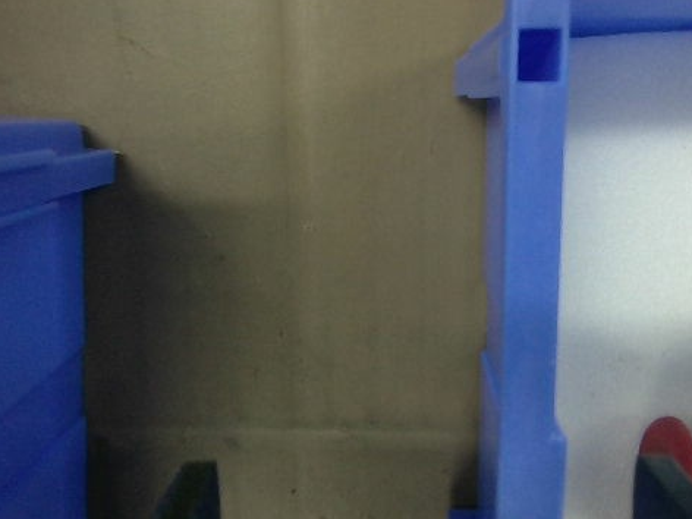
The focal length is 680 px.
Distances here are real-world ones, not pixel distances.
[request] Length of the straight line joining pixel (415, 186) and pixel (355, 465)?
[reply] 11.4 cm
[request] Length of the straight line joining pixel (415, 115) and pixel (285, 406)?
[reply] 12.6 cm
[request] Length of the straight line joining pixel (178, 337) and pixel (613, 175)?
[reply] 17.7 cm
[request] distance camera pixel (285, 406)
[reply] 27.5 cm
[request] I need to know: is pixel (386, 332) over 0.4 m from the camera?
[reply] no
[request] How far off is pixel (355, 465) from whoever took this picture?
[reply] 27.6 cm
